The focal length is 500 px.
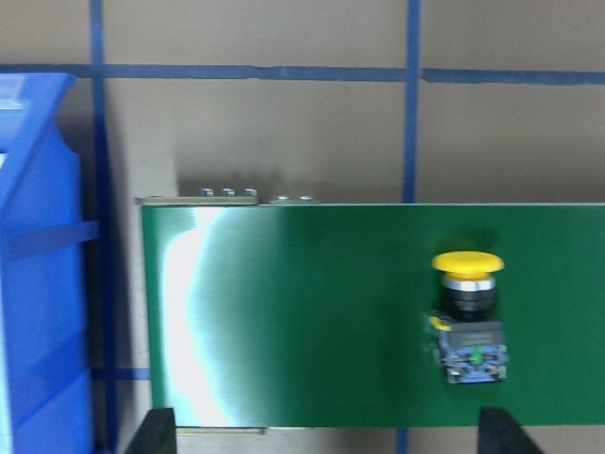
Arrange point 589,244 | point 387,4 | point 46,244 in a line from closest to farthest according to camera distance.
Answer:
1. point 46,244
2. point 589,244
3. point 387,4

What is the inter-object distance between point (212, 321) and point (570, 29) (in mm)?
343

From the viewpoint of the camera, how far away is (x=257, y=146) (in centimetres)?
38.7

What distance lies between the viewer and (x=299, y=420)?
1.096 feet

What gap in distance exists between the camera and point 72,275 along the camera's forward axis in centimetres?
36.4

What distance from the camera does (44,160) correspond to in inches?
12.53

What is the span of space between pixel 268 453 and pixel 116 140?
281 millimetres

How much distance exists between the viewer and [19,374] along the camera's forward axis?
11.37 inches

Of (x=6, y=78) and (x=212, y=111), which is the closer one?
(x=6, y=78)

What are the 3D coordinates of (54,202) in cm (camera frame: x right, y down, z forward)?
(-16.8, -1.6, 33.3)

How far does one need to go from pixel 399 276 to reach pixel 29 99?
26.6 cm

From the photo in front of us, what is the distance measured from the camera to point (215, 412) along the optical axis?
1.094ft

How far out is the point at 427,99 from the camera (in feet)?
1.266

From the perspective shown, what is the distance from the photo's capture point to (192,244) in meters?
0.324

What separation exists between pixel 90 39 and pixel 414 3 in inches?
9.73

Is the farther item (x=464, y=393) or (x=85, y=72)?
(x=85, y=72)

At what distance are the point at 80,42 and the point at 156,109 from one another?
0.249ft

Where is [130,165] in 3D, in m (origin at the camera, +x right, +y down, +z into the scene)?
(-0.135, -0.048, 0.386)

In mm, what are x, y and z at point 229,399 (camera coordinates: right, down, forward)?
(-49, 117, 333)

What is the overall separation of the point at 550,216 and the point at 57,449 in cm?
36.9

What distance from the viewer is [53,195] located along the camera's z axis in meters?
0.332

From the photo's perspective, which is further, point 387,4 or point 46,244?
point 387,4

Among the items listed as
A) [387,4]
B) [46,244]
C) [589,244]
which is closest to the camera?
[46,244]
